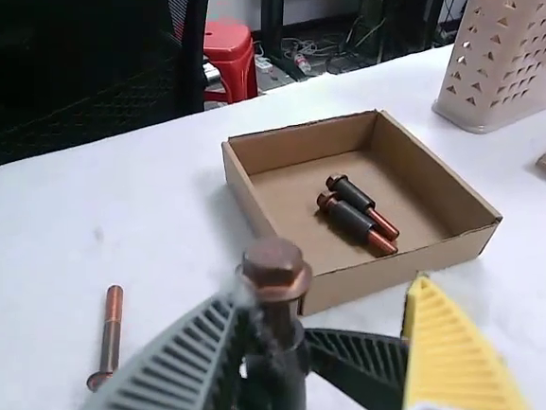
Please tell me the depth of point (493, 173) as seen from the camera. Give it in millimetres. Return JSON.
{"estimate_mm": 406}

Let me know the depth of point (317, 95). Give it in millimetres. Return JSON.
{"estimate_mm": 520}

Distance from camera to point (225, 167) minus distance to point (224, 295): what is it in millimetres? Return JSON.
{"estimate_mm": 263}

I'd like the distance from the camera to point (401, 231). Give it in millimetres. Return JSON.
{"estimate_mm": 340}

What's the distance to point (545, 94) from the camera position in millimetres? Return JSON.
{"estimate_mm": 478}

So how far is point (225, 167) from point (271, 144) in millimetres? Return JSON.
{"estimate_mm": 45}

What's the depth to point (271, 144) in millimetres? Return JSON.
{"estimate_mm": 379}

